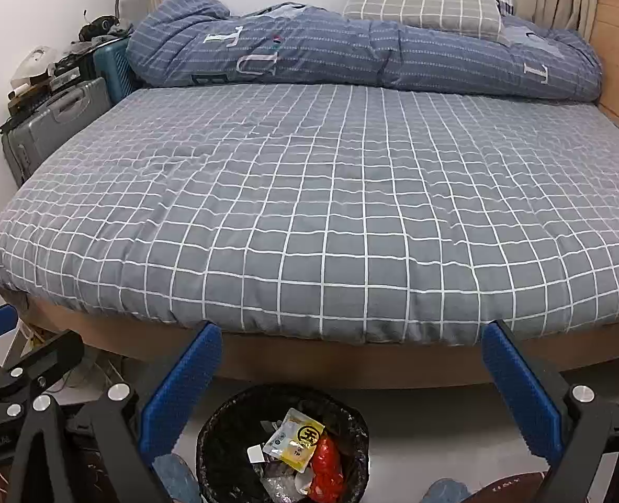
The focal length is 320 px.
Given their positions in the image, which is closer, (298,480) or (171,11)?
(298,480)

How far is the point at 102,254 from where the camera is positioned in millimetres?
419

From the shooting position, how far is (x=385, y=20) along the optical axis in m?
0.904

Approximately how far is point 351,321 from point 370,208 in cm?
16.9

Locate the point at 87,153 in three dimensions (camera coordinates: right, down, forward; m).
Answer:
(-0.604, -0.244, 0.682)

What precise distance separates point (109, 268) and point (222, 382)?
1.666ft

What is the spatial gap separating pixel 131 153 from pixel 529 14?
63.89 inches

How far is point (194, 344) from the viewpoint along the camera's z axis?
99 mm

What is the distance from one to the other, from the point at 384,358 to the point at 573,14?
1.682m

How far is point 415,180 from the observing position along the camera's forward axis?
0.496 meters

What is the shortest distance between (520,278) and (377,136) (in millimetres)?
420

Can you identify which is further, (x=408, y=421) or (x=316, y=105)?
(x=316, y=105)

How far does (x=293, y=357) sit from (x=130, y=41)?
1.283m

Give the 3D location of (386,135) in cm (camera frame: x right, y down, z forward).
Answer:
(16.0, -24.7, 64.1)

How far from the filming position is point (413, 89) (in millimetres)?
910

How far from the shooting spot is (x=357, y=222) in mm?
413

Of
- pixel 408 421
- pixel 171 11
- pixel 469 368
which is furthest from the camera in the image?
pixel 171 11

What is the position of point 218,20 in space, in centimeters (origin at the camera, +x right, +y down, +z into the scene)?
(-41.0, -92.7, 104.0)

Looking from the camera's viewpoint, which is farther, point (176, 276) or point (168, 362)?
point (176, 276)

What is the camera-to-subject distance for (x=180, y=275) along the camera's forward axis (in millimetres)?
386

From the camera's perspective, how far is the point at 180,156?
23.93 inches

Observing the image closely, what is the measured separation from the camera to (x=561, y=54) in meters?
0.776

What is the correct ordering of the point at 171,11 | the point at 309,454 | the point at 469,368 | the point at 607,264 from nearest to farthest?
the point at 607,264, the point at 469,368, the point at 309,454, the point at 171,11
